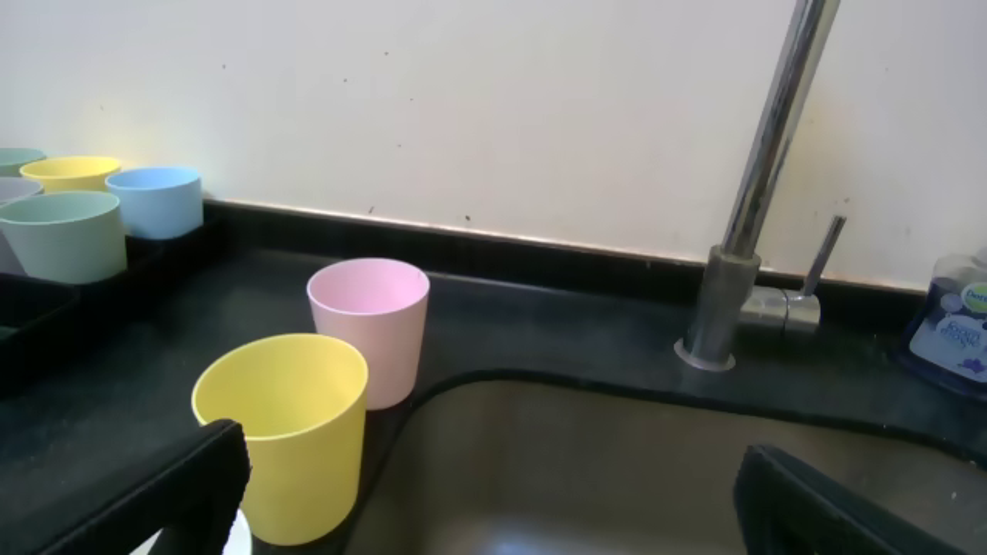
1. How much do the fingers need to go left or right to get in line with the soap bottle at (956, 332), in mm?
Right by 318 millimetres
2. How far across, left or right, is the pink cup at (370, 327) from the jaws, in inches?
Left by 3.1 inches
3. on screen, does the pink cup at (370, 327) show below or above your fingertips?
Above
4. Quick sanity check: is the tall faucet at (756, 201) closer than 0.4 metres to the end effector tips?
Yes
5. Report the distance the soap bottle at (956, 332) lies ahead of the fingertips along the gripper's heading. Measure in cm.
23.3 centimetres
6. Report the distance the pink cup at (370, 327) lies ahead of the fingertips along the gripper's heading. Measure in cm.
14.8 centimetres
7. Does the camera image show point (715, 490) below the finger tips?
Yes
